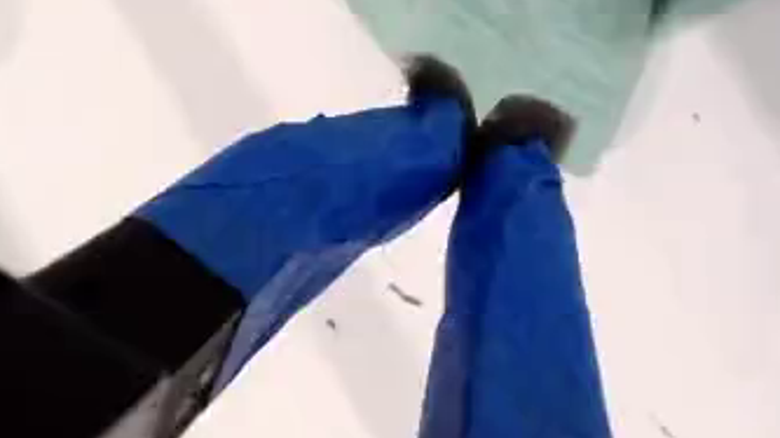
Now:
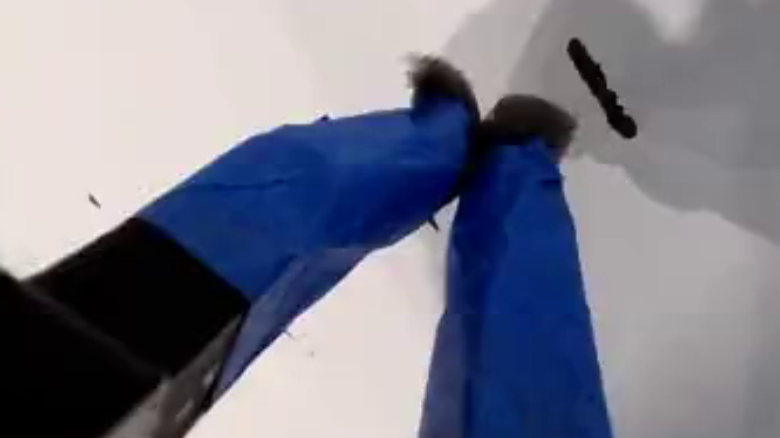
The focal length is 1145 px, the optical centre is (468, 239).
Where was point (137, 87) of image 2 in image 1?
[623, 251]
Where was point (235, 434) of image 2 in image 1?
out of view
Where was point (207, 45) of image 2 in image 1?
[709, 233]
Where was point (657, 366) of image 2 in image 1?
out of view
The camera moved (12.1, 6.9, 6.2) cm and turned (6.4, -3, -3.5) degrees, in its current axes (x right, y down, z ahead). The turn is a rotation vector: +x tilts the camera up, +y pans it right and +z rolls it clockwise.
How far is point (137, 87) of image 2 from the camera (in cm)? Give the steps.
In image 1: (623, 251)
Lens distortion: small
Corrected for the turn = (623, 251) rotated by (-6.4, 3, 3.5) degrees = (681, 392)
Disparity in x = 681 - 137 = 544 px
Pixels from centre = 681 - 468 = 213 px
Depth = (focal length · move right - pixels from centre · move ahead) / disparity = (1145 · 12.1 - 213 · 6.2) / 544 = (13854.5 - 1320.6) / 544 = 12533.9 / 544 = 23.0 cm
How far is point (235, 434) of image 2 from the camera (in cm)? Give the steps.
In image 1: out of view, so can't triangulate
Depth by eye ≈ 23.7 cm
